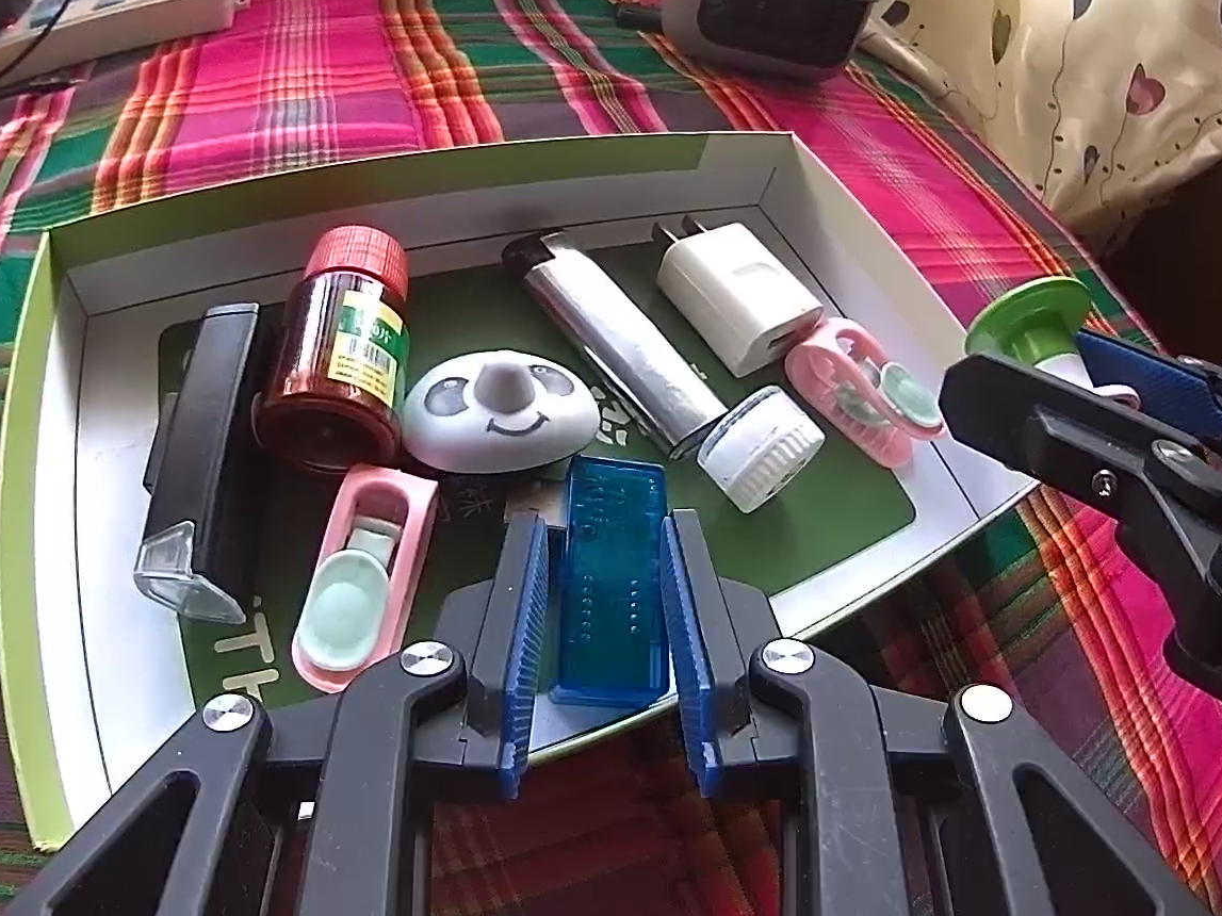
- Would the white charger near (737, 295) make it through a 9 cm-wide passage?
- yes
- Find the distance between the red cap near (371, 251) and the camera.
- 14.9 cm
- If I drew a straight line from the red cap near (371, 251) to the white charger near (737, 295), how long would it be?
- 9.7 cm
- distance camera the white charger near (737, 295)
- 17.8 cm
